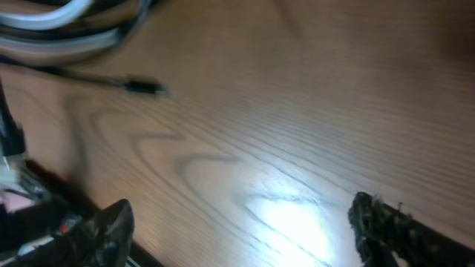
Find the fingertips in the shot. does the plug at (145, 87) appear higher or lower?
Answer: Higher
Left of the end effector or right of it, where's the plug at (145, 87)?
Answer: left
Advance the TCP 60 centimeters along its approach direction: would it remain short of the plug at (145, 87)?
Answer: No
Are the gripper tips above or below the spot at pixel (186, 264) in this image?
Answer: Above
